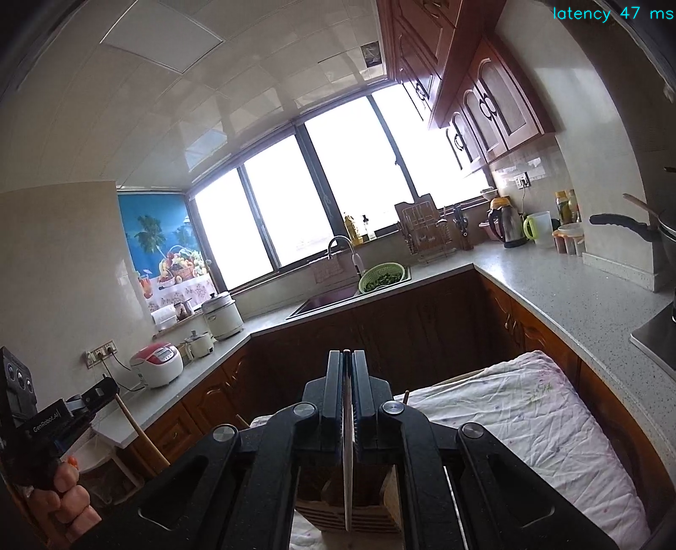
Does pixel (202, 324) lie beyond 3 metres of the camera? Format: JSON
{"result": false}
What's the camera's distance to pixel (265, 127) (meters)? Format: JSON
{"result_m": 1.86}
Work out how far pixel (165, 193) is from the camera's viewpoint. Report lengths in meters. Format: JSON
{"result_m": 1.96}
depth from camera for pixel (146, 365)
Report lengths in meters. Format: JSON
{"result_m": 1.03}
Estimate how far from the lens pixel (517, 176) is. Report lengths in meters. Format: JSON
{"result_m": 1.27}
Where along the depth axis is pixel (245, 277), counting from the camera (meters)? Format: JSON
{"result_m": 2.42}
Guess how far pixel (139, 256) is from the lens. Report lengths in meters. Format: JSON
{"result_m": 1.58}
